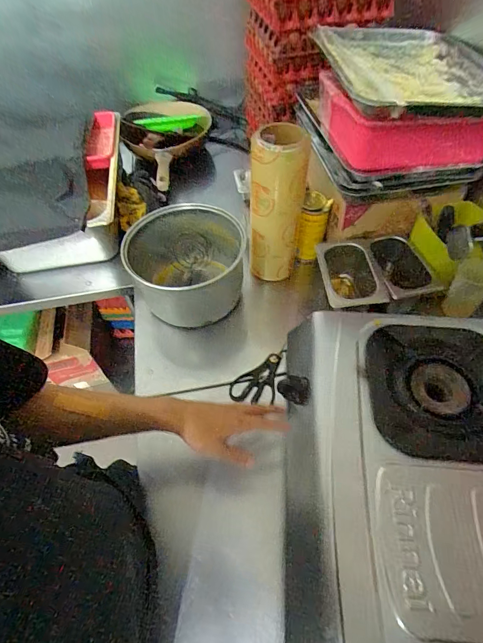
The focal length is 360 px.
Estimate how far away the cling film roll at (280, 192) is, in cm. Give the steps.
Endpoints: (280, 122), (280, 281)
True size ≈ 33.0 cm
Size in pixels = 281 - 122 = 159 px
Depth = focal length * true size / size in pixels = 360 * 33.0 / 159 = 74.7 cm
